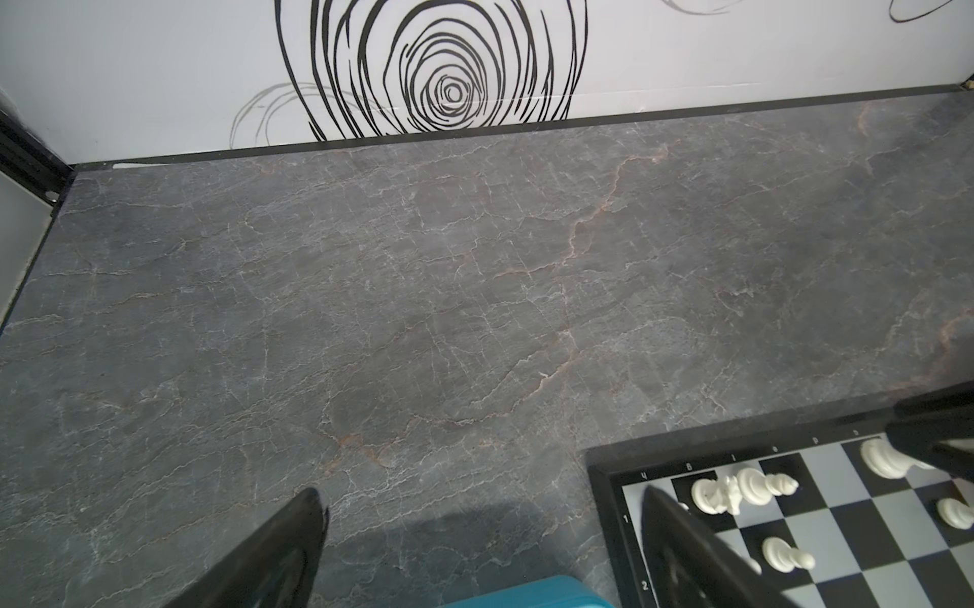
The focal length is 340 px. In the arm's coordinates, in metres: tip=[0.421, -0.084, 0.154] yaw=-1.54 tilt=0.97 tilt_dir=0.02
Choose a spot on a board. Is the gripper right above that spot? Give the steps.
Board: at (857, 552)
Spot straight below the gripper: (475, 509)
Offset right in the picture ≈ 0.232 m
Offset up in the picture ≈ -0.024 m
Picture right, in the arm's axes = (cos(yaw), sin(yaw)) = (cos(-1.54), sin(-1.54)) = (0.031, -1.000)
Picture up, in the arm's axes = (-sin(yaw), cos(yaw)) = (1.000, 0.031)
Move = offset right · picture right + offset up · picture up = 0.232 · (0.031, -1.000) + (-0.024) · (1.000, 0.031) = (-0.017, -0.233) m
Goal = tip + move = (0.421, -0.084) + (-0.017, -0.233) = (0.404, -0.317) m
Length of the move = √((-0.017)² + (-0.233)²) = 0.234 m
Lined up (within 0.02 m)? 0.234 ≥ 0.02, so no
